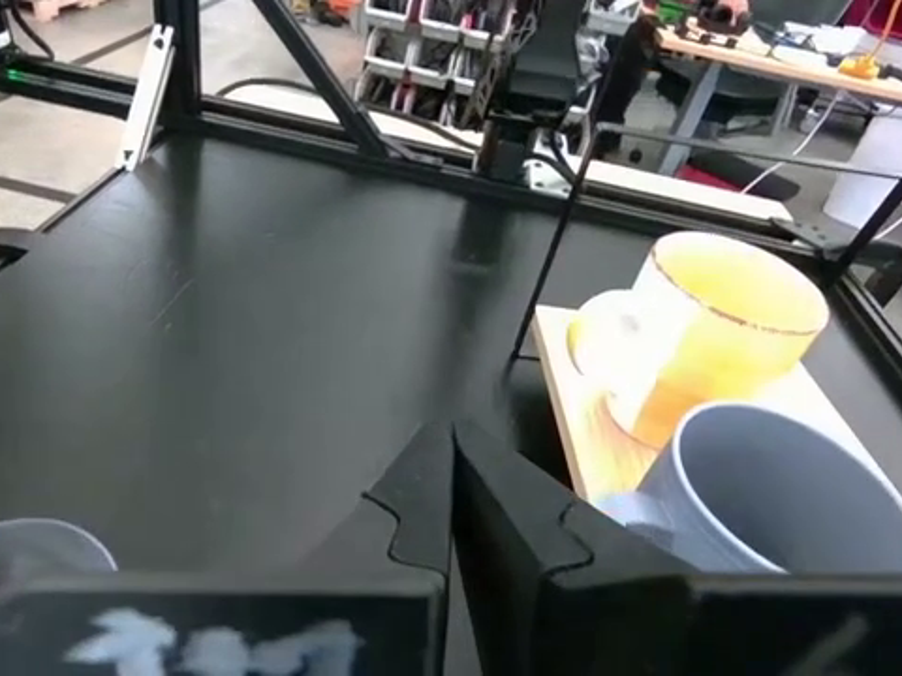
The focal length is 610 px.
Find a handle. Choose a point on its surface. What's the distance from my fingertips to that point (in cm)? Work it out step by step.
Where the fingertips would meet: at (445, 444), depth ≈ 10.9 cm
Handle: at (637, 509), depth ≈ 22.0 cm
Ahead = object depth − fingertip depth = 22.0 − 10.9 = 11.1 cm
Right of the fingertips ≈ 8.1 cm
Down from the fingertips ≈ 4.3 cm
Distance = √(ahead² + right² + down²) = √(11.1² + 8.1² + 4.3²) = 14.4 cm
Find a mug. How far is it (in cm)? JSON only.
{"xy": [699, 335], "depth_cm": 28.8}
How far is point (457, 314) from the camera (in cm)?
49.7
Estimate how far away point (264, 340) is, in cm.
43.4
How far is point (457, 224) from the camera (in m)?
0.610
